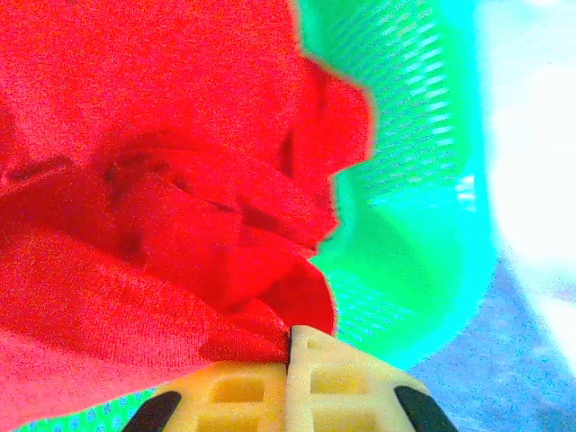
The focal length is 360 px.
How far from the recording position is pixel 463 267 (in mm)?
211

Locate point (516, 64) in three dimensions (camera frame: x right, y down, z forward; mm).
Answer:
(177, -116, 267)

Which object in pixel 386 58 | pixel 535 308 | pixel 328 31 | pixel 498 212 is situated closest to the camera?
pixel 386 58

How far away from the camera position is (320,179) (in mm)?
224

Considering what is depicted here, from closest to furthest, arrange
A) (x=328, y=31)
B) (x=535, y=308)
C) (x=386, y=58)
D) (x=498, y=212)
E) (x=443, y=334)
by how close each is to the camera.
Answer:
1. (x=443, y=334)
2. (x=386, y=58)
3. (x=328, y=31)
4. (x=498, y=212)
5. (x=535, y=308)

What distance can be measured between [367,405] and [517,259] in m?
0.416

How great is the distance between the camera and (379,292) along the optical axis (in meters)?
0.228

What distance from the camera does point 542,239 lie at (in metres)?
0.363

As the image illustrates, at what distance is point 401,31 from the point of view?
0.689ft

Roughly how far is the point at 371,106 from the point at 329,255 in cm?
11.0

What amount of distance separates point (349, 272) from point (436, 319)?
0.070 meters

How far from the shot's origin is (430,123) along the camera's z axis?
8.40 inches

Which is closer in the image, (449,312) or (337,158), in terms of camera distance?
(449,312)

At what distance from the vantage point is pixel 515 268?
0.396 m

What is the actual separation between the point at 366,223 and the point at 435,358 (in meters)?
0.181

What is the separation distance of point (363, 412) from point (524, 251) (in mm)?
414

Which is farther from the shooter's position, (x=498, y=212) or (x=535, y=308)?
(x=535, y=308)

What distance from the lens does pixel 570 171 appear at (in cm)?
29.2

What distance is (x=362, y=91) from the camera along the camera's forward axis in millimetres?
230

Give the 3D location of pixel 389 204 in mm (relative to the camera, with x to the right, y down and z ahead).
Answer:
(74, -8, 247)

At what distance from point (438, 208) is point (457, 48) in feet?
0.302

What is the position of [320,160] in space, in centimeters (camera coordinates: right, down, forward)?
(2.3, -3.5, 22.2)
